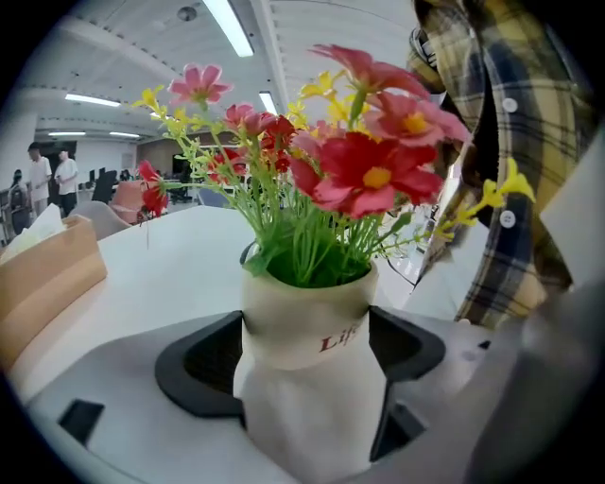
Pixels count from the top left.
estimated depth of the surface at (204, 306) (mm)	140
